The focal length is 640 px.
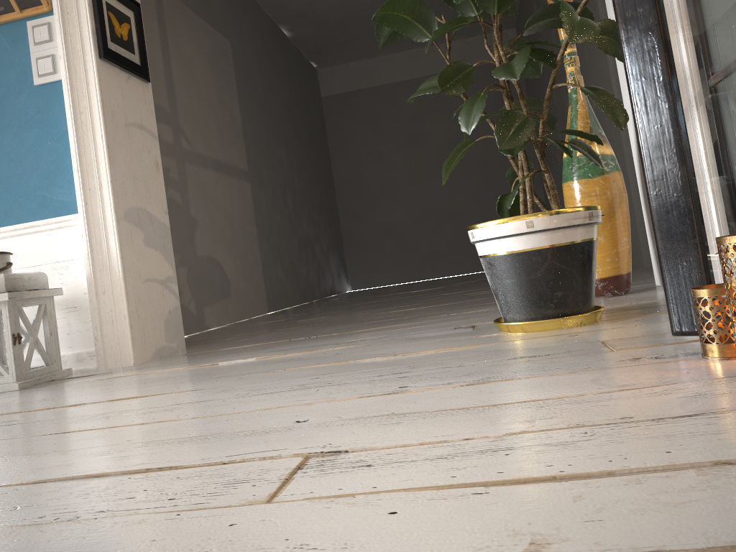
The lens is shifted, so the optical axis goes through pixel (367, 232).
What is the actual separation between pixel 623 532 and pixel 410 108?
806 centimetres

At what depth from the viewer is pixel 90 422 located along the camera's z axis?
126 centimetres

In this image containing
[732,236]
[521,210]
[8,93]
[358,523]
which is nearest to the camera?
[358,523]

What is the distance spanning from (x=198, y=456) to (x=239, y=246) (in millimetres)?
3991

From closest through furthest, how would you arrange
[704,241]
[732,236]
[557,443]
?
[557,443] < [732,236] < [704,241]

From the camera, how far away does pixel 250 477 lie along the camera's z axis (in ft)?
2.39

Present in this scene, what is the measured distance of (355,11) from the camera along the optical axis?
6827 millimetres

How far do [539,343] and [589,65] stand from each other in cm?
321

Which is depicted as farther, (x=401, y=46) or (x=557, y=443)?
(x=401, y=46)

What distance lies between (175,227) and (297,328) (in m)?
1.25

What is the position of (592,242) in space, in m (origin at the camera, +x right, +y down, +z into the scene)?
(0.58, 0.03, 1.63)

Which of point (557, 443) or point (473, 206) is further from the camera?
point (473, 206)

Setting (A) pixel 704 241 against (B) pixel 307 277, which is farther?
(B) pixel 307 277

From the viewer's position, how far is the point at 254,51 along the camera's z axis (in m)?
5.92

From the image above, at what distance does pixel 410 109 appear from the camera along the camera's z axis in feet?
27.2

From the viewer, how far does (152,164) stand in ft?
8.95

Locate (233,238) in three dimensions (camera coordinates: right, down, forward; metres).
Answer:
(-0.99, 0.05, 4.67)

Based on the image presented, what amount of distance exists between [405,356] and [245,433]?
2.17 feet

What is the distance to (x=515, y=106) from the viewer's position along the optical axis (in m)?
1.95

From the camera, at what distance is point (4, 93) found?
252cm

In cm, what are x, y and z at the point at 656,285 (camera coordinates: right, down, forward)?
(109, 20, 239)

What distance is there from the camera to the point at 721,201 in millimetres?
1095

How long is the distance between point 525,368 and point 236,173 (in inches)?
161
